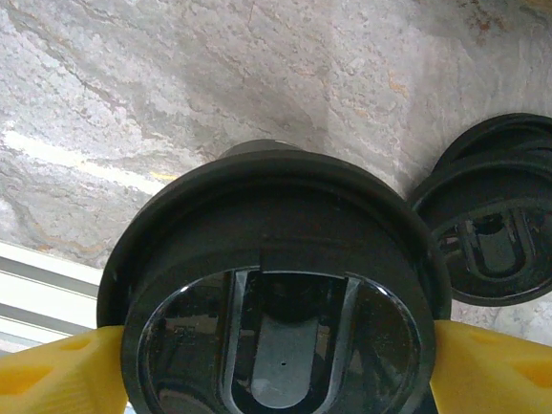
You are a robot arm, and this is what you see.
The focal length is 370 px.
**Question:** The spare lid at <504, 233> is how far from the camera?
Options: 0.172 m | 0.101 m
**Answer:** 0.172 m

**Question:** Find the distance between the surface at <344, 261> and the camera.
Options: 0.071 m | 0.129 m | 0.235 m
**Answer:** 0.071 m

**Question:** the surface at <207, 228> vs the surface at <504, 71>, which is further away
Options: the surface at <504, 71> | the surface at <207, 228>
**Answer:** the surface at <504, 71>

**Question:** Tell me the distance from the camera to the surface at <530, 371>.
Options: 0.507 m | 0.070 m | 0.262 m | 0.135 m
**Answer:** 0.070 m

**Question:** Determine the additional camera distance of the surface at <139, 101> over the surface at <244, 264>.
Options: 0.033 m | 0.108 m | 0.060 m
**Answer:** 0.108 m

